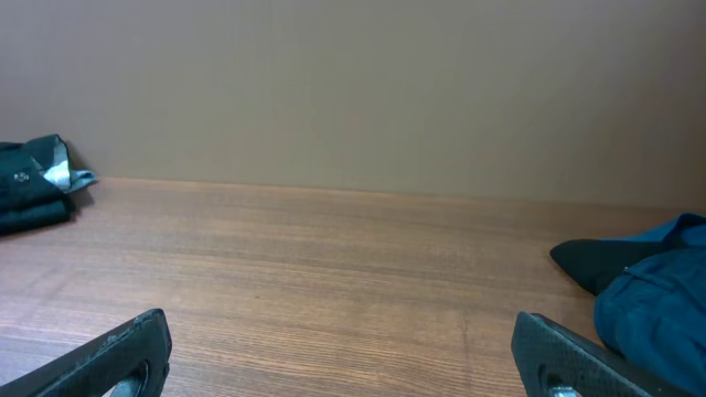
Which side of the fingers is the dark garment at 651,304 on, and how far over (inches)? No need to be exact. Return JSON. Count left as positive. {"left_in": -10}
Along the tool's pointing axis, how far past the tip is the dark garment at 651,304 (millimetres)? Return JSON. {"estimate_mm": 161}
